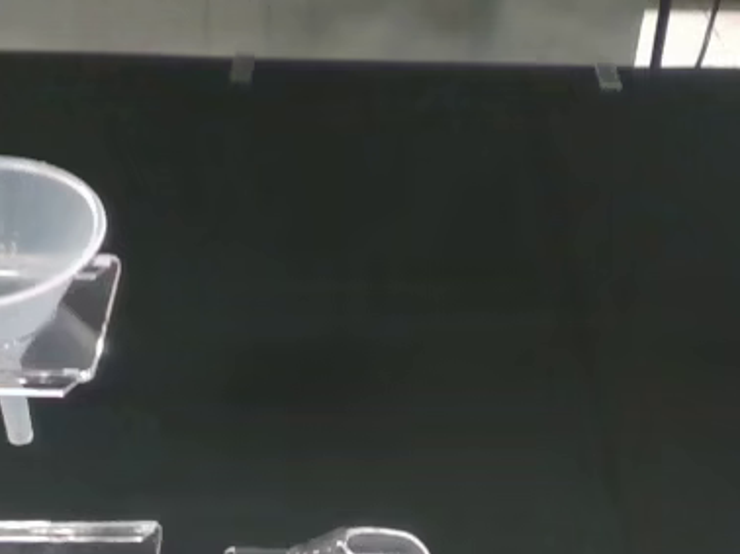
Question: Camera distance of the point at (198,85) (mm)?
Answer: 998 mm.

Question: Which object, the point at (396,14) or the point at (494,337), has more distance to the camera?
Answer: The point at (396,14).

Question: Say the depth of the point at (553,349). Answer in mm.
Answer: 745 mm.

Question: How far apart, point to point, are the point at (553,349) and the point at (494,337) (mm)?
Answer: 38 mm.

